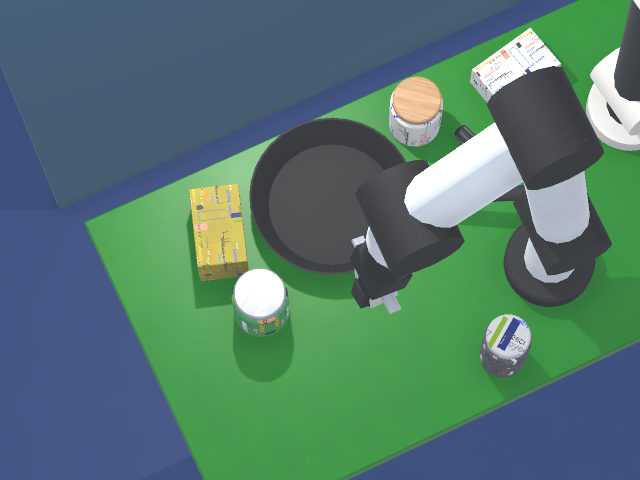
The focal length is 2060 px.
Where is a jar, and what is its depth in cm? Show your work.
Pixel: (505, 345)
Opposite edges: (483, 338), (527, 353)
Apparent size = sqrt((527 - 483)^2 + (353 - 338)^2) = 46 px
Real size: about 6.3 cm
Depth = focal length * real size / apparent size = 2060 * 6.3 / 46 = 282.1 cm
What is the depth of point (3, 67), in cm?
328.8
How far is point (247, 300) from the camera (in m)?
2.891
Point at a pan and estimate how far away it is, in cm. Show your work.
Pixel: (320, 191)
Opposite edges: (285, 260), (350, 120)
Apparent size = sqrt((350 - 285)^2 + (260 - 120)^2) = 154 px
Real size: about 23.3 cm
Depth = focal length * real size / apparent size = 2060 * 23.3 / 154 = 311.7 cm
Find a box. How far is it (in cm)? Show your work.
Pixel: (512, 63)
Opposite edges: (480, 94), (546, 46)
Apparent size = sqrt((546 - 480)^2 + (94 - 46)^2) = 82 px
Real size: about 12.1 cm
Depth = focal length * real size / apparent size = 2060 * 12.1 / 82 = 304.0 cm
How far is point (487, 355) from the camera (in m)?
2.887
